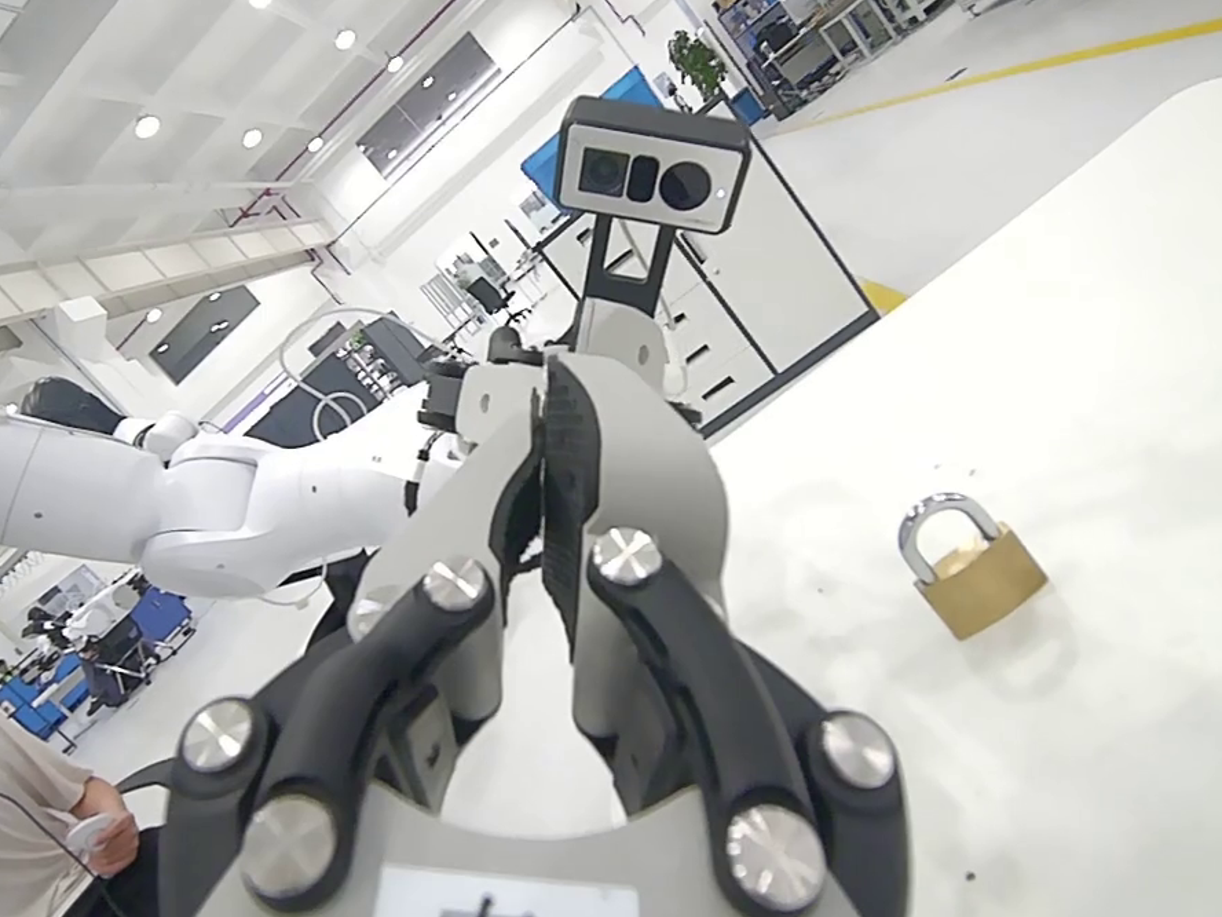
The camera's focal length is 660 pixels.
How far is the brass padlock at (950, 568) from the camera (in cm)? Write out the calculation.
Physical size ~ 4.3 cm
Edges: (921, 592), (1003, 526)
Apparent size = sqrt((1003 - 921)**2 + (592 - 526)**2) = 105 px
Depth = focal length * physical size / apparent size = 660 * 4.3 / 105 = 27.0 cm
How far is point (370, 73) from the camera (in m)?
6.27
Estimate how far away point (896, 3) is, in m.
5.21
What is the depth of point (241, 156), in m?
6.28
